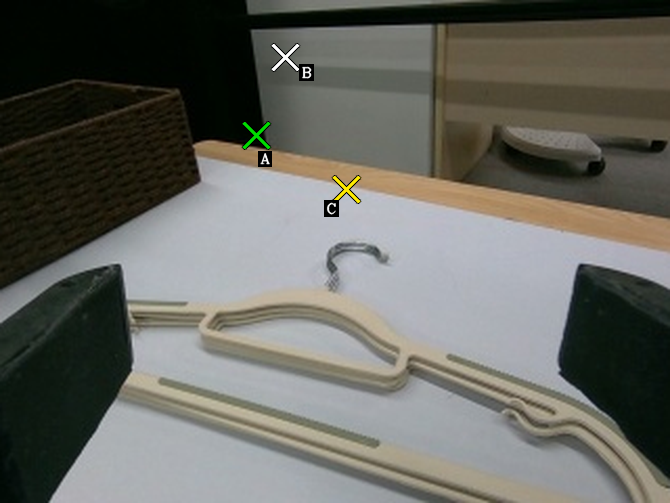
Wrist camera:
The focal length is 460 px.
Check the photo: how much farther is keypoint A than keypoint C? approximately 982 millimetres
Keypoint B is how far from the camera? approximately 1702 millimetres
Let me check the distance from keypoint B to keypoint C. approximately 1351 millimetres
